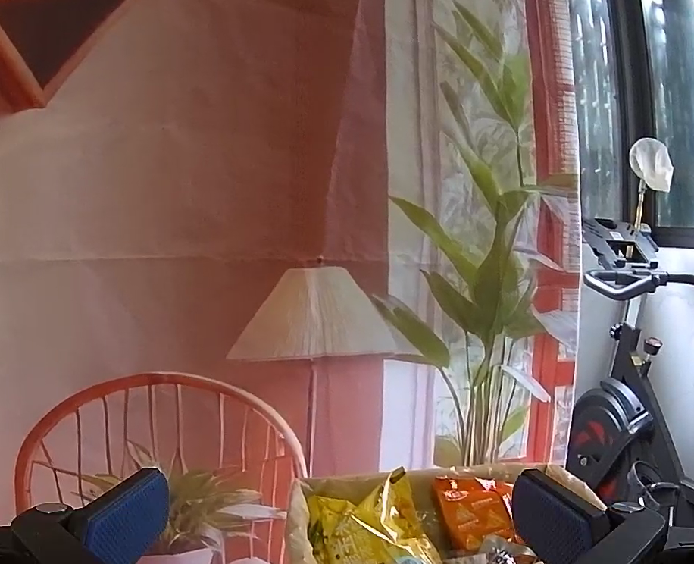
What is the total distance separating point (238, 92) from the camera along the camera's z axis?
67.8 cm

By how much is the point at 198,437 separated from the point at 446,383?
372 millimetres

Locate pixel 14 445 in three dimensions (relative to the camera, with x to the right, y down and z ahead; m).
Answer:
(-0.415, 0.194, 0.596)

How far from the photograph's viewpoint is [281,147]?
706 mm

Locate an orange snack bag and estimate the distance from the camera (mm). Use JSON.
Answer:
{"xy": [470, 512], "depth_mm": 520}

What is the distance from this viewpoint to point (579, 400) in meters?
1.759

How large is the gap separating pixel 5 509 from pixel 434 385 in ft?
2.077

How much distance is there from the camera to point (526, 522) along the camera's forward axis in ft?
0.386

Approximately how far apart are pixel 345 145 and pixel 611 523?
2.259 feet

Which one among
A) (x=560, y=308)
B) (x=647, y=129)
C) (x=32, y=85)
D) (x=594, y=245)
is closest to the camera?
(x=32, y=85)

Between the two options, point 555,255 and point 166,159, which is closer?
point 166,159

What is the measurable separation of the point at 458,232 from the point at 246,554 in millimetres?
557

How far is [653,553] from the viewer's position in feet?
0.252

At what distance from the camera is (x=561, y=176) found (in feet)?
2.925

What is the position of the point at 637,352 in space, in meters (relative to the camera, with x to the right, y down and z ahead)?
(0.845, 0.187, 1.482)

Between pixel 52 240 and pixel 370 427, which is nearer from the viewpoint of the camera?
pixel 52 240

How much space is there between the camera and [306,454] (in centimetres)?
75.2

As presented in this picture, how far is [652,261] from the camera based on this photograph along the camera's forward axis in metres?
1.463

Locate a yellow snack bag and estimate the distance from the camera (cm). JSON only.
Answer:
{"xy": [357, 527], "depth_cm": 48.9}
